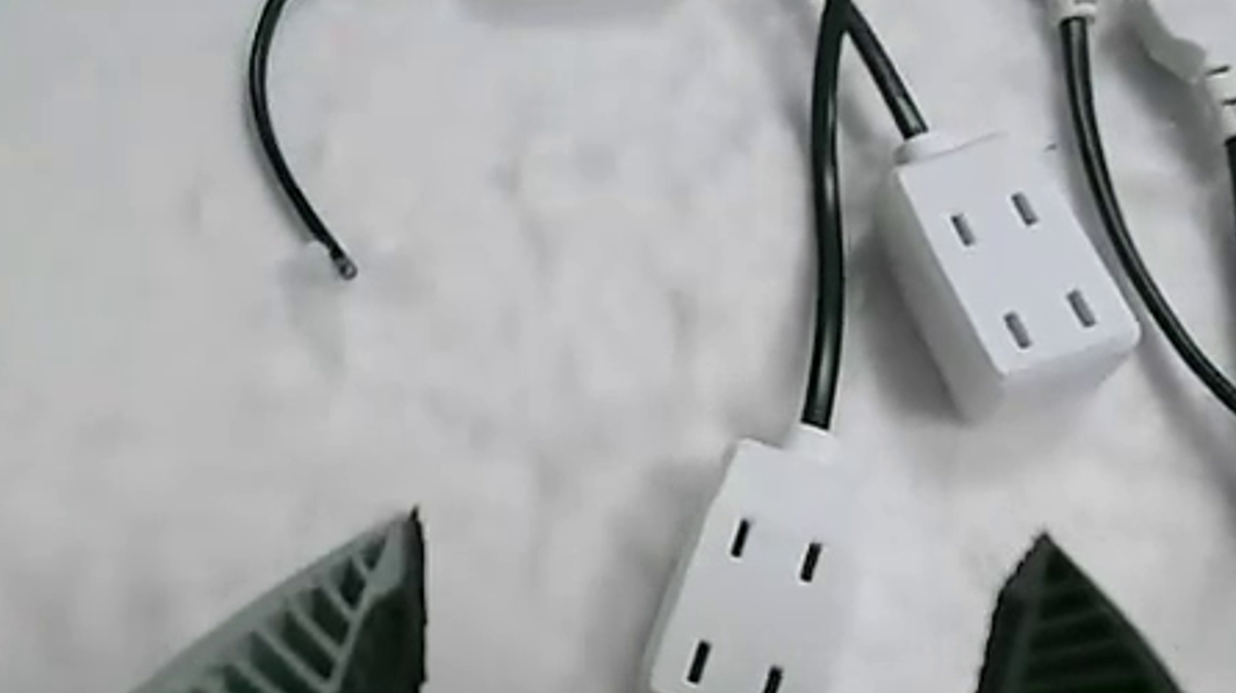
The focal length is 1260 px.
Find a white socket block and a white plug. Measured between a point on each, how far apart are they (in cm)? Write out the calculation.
White socket block: at (1023, 314), depth ~ 20.1 cm
White plug: at (752, 625), depth ~ 19.2 cm
Gap across the image ~ 6.5 cm
Depth gap = 20.1 - 19.2 = 0.9 cm
Straight-line distance = sqrt(gap across the image**2 + depth gap**2) = sqrt(6.5**2 + 0.9**2) = 6.6 cm
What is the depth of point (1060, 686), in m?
0.097
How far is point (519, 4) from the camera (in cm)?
24.9
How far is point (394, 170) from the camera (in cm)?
24.0
